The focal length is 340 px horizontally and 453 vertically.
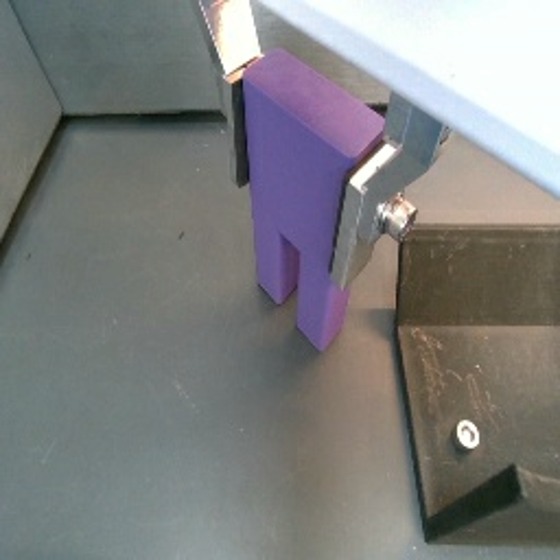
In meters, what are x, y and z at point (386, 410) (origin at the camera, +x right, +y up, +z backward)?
(0.057, -0.048, -0.172)

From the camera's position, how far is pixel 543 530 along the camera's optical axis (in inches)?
4.52

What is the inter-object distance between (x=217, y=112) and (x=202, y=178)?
0.202 ft

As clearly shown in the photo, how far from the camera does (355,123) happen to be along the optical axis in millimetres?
122

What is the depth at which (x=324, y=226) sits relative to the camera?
14.1cm

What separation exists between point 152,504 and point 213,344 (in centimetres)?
6.6

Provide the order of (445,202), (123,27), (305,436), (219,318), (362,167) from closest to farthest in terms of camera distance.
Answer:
(362,167)
(305,436)
(219,318)
(445,202)
(123,27)

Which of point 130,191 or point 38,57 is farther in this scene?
point 38,57

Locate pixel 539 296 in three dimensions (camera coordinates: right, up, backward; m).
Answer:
(0.140, -0.005, -0.178)

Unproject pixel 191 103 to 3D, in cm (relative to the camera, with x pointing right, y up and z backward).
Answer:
(-6.7, 10.9, -27.8)

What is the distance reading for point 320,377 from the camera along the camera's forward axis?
7.11 inches

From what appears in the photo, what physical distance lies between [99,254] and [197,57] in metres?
0.14

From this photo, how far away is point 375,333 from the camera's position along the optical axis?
0.19 m

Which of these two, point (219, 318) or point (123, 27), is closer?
point (219, 318)

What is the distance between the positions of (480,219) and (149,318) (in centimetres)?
21.6

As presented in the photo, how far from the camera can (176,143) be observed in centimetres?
27.2

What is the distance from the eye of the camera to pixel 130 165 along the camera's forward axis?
262mm

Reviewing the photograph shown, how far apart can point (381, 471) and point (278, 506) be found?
0.162ft

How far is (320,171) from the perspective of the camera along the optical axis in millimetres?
127

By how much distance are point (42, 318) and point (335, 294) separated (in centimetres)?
17.3

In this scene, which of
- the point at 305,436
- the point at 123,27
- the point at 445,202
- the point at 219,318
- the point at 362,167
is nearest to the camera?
the point at 362,167

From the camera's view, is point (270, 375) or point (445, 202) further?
point (445, 202)

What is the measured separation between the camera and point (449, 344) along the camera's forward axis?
17.9 centimetres
